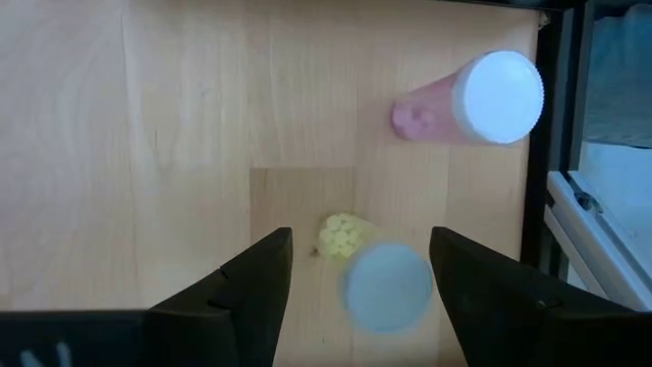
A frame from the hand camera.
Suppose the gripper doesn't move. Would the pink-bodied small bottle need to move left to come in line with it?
yes
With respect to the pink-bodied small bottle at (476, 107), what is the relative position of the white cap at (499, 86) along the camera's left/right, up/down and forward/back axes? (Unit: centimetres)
0.7 centimeters right, 0.6 centimeters up, 0.0 centimeters forward
